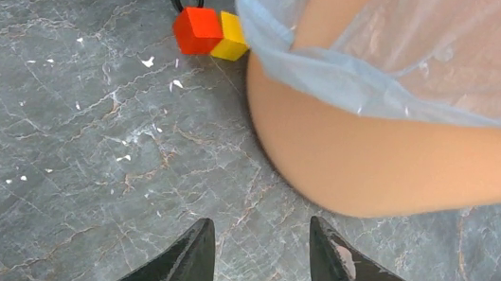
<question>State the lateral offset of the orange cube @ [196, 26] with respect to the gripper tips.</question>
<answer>Left 1.9 inches</answer>
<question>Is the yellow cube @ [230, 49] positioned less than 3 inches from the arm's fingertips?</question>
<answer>No</answer>
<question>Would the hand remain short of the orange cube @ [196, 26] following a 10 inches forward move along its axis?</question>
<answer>No</answer>
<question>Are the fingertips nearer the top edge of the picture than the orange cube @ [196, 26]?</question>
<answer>No</answer>
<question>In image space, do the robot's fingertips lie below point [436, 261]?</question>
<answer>No</answer>
